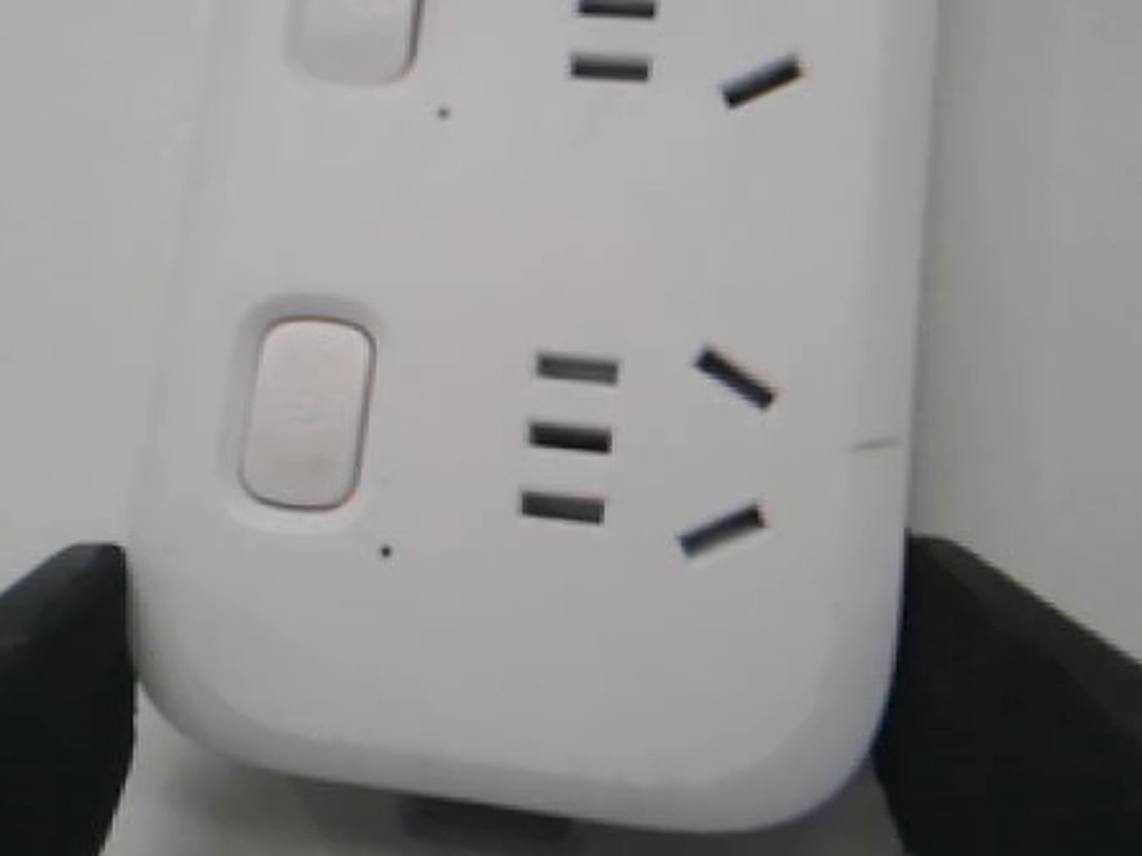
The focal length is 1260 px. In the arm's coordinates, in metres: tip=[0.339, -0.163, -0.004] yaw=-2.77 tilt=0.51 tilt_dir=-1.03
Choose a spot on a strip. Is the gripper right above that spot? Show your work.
Strip: at (528, 226)
Going straight down, the gripper lands at: (514, 684)
Gap right in the image ≈ 0.003 m
Gap up in the image ≈ 0.041 m
Image right, in the arm's axes = (cos(yaw), sin(yaw)) = (cos(-2.77), sin(-2.77)) = (-0.932, -0.363)
Image up, in the arm's axes = (-sin(yaw), cos(yaw)) = (0.363, -0.932)
Move = gap right * image right + gap up * image up = 0.003 * (-0.932, -0.363) + 0.041 * (0.363, -0.932) = (0.012, -0.039) m
Goal = tip + move = (0.339, -0.163) + (0.012, -0.039) = (0.351, -0.202) m
Distance to move = sqrt(0.012^2 + (-0.039)^2) = 0.041 m
Lined up (within 0.02 m)? 0.041 >= 0.02, so no
